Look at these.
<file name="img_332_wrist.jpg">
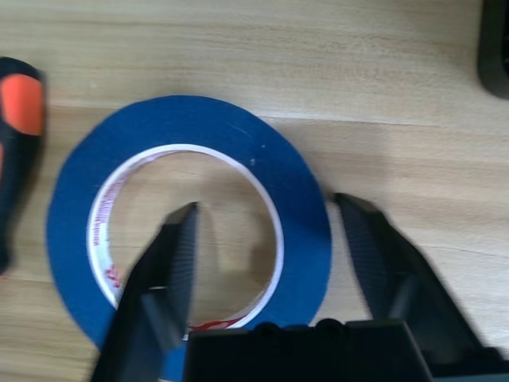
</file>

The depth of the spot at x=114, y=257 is 15.3cm.
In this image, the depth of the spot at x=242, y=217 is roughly 14.6cm.
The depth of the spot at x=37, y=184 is 14.9cm.
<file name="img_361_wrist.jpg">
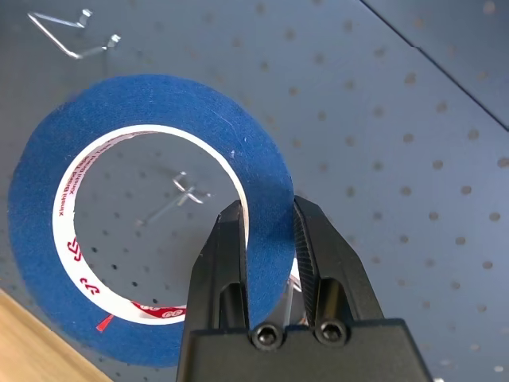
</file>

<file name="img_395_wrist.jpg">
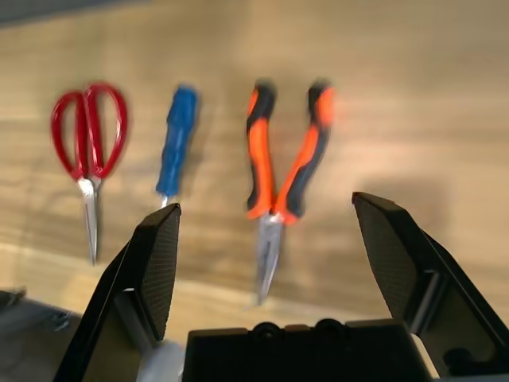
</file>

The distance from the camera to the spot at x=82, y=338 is 6.6cm.
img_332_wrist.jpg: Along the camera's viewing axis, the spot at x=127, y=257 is 15.3cm out.
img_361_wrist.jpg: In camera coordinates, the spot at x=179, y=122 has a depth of 12.0cm.
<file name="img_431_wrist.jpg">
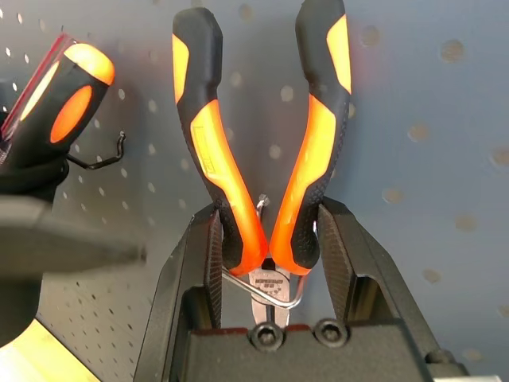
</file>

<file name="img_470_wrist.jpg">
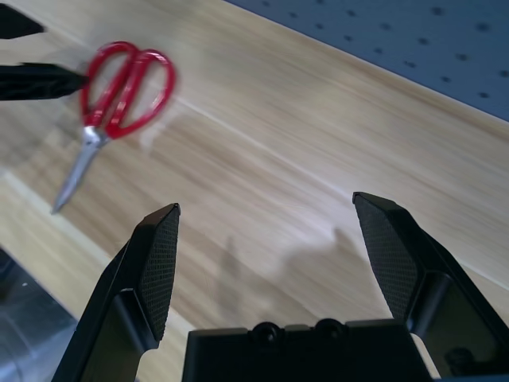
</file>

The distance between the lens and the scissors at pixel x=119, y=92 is 28.1cm.
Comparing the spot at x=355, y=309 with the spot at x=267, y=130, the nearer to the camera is the spot at x=355, y=309.
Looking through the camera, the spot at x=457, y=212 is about 21.2cm away.
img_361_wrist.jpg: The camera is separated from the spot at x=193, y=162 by 26.0cm.
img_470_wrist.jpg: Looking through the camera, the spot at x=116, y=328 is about 7.8cm away.
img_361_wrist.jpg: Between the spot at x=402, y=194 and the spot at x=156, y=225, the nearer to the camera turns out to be the spot at x=402, y=194.
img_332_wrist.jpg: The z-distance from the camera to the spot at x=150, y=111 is 13.7cm.
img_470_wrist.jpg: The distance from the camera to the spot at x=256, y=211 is 23.9cm.
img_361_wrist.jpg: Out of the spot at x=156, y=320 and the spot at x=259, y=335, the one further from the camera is the spot at x=156, y=320.
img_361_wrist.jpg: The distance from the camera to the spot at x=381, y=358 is 6.1cm.
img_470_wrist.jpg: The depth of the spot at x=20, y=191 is 27.3cm.
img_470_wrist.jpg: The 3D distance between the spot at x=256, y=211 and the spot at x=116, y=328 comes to 16.7cm.
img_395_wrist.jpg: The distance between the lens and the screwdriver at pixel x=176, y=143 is 22.8cm.
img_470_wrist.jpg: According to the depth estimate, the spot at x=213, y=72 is 27.0cm from the camera.
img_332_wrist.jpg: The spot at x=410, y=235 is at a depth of 13.6cm.
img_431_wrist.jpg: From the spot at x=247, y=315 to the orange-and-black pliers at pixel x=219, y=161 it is 12.8cm.
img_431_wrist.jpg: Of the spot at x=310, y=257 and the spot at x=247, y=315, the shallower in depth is the spot at x=310, y=257.
